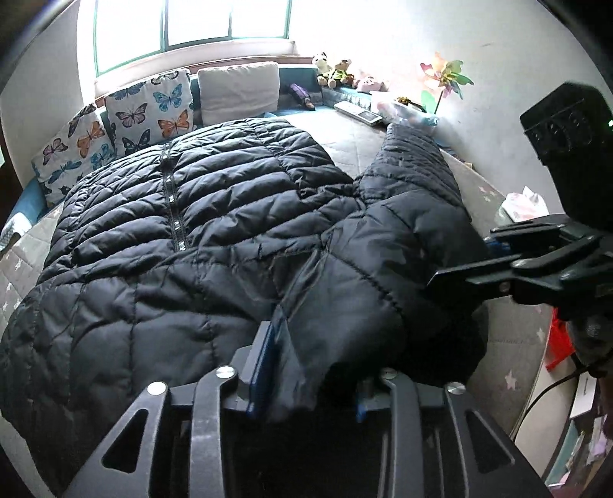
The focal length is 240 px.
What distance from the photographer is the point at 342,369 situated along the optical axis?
78 mm

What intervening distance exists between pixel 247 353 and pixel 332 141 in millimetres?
464

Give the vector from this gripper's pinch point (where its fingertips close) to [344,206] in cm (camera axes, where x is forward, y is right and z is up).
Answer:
(9.6, 3.7, 9.2)

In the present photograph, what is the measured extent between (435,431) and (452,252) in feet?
0.285

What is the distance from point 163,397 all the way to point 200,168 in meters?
0.295

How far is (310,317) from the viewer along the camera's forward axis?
0.351ft

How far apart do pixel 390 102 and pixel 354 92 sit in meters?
0.609

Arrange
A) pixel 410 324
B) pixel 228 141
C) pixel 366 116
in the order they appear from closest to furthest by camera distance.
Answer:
pixel 410 324 < pixel 228 141 < pixel 366 116

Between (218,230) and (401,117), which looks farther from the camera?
(401,117)

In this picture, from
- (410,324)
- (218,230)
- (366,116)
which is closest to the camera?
(410,324)

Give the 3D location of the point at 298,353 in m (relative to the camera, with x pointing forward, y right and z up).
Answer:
(0.098, -0.004, -0.039)

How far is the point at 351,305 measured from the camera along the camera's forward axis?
9.5cm

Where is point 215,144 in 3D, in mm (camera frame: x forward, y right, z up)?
(320, -147, 193)

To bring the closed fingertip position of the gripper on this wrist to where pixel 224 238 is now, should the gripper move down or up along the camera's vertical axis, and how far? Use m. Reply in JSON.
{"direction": "up", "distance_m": 0.057}

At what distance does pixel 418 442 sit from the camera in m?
0.044

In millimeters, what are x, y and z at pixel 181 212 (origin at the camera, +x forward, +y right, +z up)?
(231, -141, 58)

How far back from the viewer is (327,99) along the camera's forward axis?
89.97 inches

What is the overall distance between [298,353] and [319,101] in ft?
10.203

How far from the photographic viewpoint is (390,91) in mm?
1851

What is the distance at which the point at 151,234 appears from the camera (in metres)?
0.205

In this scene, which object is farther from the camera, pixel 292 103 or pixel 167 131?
pixel 292 103

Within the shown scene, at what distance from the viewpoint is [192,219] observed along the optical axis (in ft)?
0.726

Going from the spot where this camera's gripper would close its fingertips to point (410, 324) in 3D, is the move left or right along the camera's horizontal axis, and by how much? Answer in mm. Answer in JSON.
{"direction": "right", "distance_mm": 42}

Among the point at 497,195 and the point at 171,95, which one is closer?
the point at 497,195

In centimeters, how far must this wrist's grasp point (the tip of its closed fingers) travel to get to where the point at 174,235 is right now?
16.6

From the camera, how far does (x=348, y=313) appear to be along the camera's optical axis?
0.092 m

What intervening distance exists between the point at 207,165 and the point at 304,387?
0.987 ft
